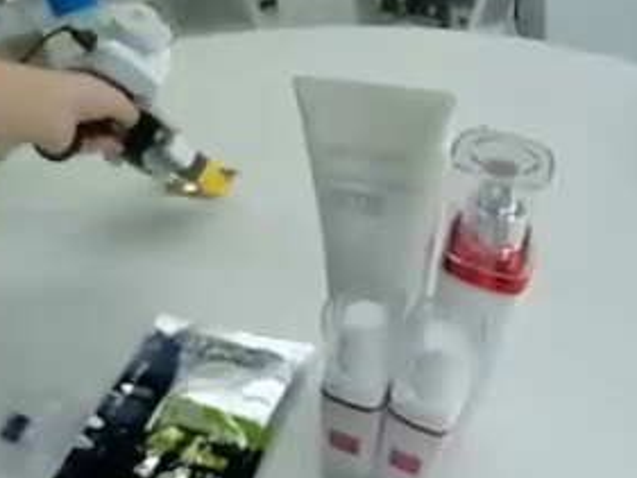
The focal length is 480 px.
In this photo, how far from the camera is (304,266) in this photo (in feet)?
1.26

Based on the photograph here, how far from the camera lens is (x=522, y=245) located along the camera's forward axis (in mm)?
177

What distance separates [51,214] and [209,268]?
242 millimetres

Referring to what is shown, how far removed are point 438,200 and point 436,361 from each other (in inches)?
2.32

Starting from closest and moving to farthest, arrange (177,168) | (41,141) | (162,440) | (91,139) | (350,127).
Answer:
1. (350,127)
2. (162,440)
3. (41,141)
4. (91,139)
5. (177,168)

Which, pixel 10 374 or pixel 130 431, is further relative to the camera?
pixel 10 374

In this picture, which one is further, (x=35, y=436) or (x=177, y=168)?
(x=177, y=168)

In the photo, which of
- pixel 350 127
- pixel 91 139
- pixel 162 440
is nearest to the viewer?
pixel 350 127

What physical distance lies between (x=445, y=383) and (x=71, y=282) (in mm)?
348

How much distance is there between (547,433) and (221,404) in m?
0.20

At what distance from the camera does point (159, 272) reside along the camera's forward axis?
0.39 metres

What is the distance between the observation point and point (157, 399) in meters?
0.28

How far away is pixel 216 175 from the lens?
0.46 m

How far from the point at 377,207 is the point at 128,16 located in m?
0.27

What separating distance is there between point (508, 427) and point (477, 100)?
1.712ft

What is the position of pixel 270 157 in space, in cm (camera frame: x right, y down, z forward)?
(-5.1, -9.3, 54.2)

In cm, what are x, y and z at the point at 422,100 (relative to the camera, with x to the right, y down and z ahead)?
(3.8, -4.8, 16.2)

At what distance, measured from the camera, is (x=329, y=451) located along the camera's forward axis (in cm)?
21.2

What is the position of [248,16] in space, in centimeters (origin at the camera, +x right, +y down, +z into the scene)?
(-24.5, -96.8, 191.8)

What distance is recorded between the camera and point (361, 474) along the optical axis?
208mm

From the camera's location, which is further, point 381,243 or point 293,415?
point 293,415

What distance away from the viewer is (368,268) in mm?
201

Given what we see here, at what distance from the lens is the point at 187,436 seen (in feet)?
0.84
